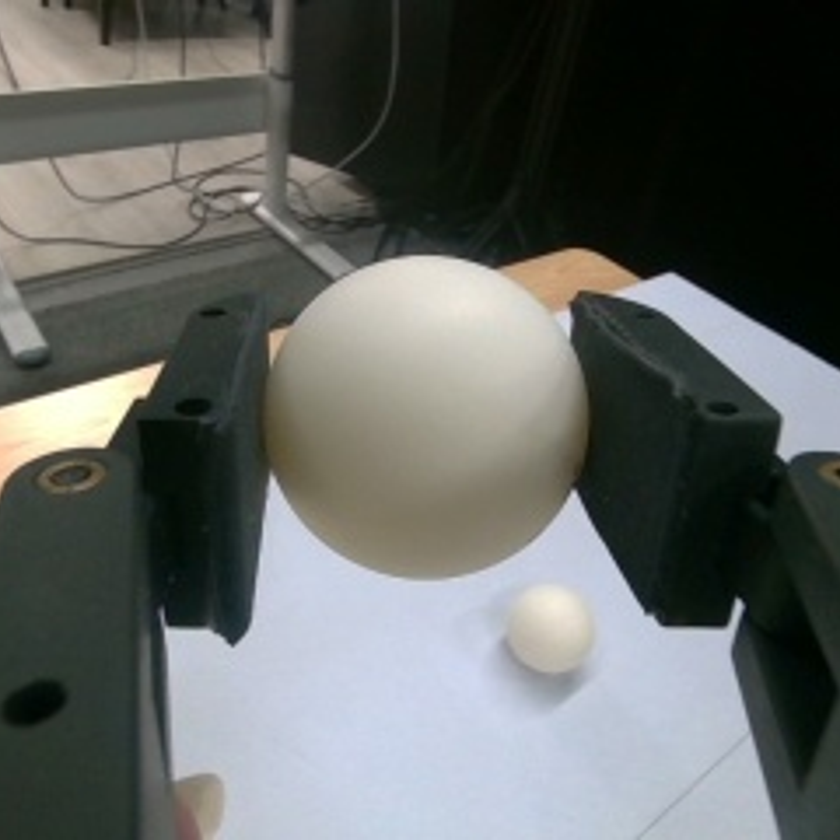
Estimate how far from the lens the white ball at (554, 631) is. Its depth is about 33.7 cm.
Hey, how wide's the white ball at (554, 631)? Best guess: 3.7 cm.
